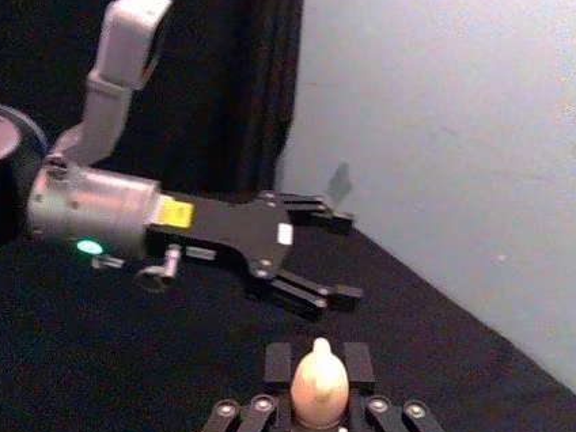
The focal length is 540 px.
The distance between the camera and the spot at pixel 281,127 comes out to 102 cm.
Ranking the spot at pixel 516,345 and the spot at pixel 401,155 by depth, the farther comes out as the spot at pixel 401,155.
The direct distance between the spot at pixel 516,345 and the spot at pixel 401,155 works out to 28 cm.
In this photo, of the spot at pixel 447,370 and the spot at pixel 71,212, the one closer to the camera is the spot at pixel 71,212.
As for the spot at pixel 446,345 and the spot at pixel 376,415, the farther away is the spot at pixel 446,345.
